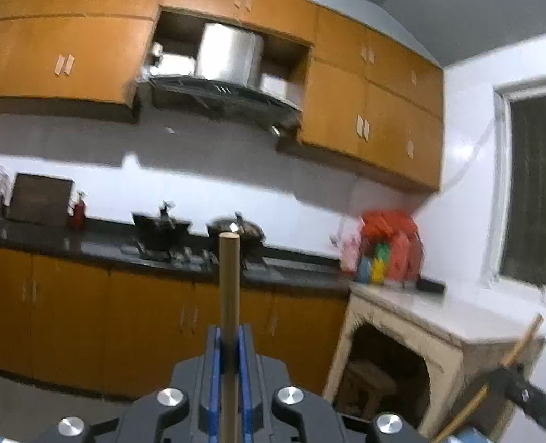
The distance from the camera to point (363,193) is 2.29 meters.
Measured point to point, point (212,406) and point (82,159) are 2.01 meters apart.
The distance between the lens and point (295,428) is 0.07 meters.
